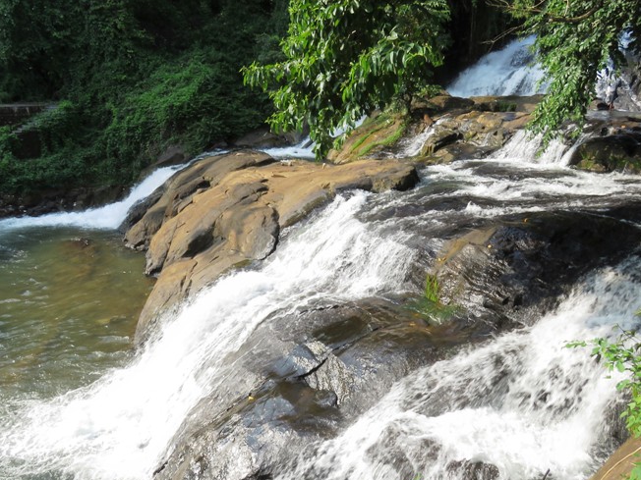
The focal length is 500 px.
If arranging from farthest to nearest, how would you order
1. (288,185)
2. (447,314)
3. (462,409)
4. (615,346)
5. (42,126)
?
(42,126)
(288,185)
(447,314)
(462,409)
(615,346)

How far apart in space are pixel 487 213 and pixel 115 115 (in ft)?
49.1

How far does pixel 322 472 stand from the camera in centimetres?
400

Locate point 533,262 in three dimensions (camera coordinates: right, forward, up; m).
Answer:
(2.24, 5.20, -0.24)

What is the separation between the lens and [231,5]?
912 inches

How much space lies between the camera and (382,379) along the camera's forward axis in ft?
14.8

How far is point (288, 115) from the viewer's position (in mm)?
4327

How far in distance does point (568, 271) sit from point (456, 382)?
6.02 feet

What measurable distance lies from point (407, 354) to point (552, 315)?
1.49 m

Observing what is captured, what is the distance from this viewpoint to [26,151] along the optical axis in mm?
15830

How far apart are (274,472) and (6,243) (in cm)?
1110

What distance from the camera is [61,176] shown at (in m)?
15.4

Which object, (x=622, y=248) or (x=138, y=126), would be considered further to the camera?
(x=138, y=126)

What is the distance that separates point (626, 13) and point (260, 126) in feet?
42.5

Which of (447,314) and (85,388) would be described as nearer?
(447,314)

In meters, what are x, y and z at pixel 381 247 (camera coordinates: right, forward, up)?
(0.78, 6.31, -0.10)

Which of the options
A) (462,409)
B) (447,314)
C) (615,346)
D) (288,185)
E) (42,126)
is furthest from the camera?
(42,126)

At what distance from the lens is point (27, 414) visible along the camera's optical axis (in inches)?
238

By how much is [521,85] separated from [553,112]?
924 centimetres

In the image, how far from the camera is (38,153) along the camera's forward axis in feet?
53.0

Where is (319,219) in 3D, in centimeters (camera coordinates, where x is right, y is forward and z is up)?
(-2, 789, 33)

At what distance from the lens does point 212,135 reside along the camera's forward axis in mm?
16299

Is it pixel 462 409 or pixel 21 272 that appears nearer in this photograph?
pixel 462 409
